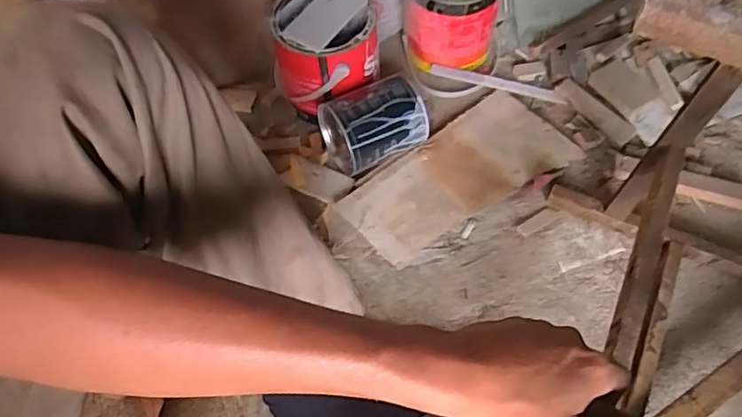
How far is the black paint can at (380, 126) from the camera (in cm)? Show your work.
Opposite edges: (324, 149), (425, 106)
Actual size: about 15.8 cm
Size in the image = sqrt((425 - 324)^2 + (149 - 106)^2) = 110 px
Focal length: about 560 px
Depth = focal length * actual size / size in the image = 560 * 15.8 / 110 = 80.4 cm
